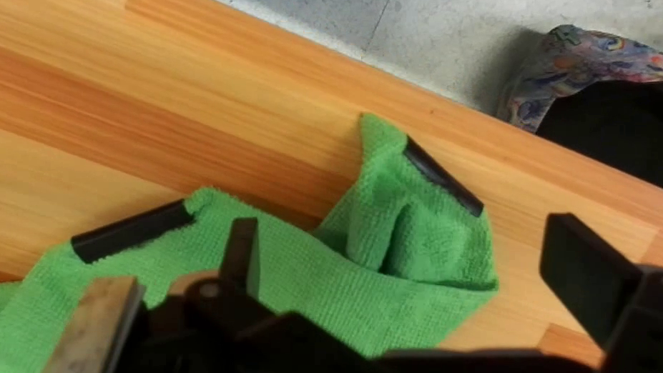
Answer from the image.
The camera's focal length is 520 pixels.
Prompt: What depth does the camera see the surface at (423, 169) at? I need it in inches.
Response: Approximately 8.7 in

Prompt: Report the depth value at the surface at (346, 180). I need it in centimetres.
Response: Approximately 22.9 cm

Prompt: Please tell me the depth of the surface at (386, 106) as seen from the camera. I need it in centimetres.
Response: Approximately 22.1 cm

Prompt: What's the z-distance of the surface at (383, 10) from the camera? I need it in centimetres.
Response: Approximately 74.7 cm

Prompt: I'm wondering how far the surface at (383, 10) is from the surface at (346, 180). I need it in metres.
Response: Approximately 0.579 m

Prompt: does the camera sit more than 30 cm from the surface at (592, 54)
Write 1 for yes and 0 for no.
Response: 1

